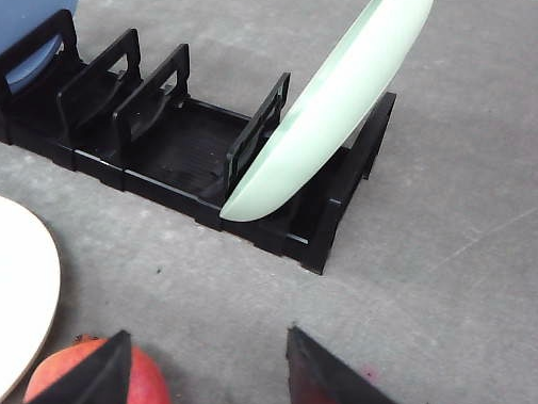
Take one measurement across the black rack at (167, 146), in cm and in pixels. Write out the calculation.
Actual size: about 13.0 cm
Edges: (127, 189), (187, 45)
Size in pixels = sqrt((187 - 127)^2 + (189 - 45)^2) = 156 px
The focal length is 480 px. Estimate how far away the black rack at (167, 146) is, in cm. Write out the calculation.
Distance = focal length * actual size / size in pixels = 480 * 13.0 / 156 = 40.0 cm
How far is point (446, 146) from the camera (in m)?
0.425
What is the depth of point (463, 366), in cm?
30.6
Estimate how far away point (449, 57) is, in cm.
50.4
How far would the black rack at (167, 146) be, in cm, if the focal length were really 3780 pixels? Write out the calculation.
Distance = focal length * actual size / size in pixels = 3780 * 13.0 / 156 = 315.0 cm
